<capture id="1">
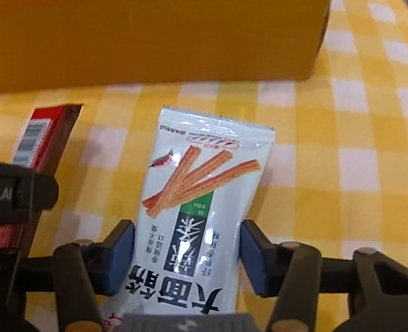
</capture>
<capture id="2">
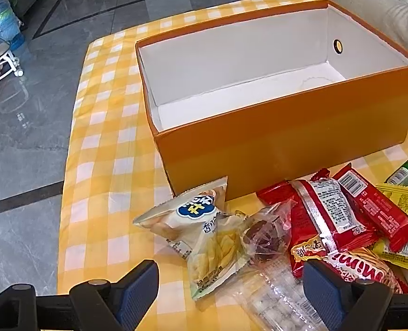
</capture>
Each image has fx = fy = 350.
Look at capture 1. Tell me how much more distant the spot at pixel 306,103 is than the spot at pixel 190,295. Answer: 10.1 centimeters
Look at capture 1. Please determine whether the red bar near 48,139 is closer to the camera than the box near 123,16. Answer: yes
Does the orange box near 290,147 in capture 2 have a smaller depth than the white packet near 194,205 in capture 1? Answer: no
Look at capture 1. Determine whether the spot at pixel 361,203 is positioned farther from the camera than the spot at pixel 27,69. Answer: no
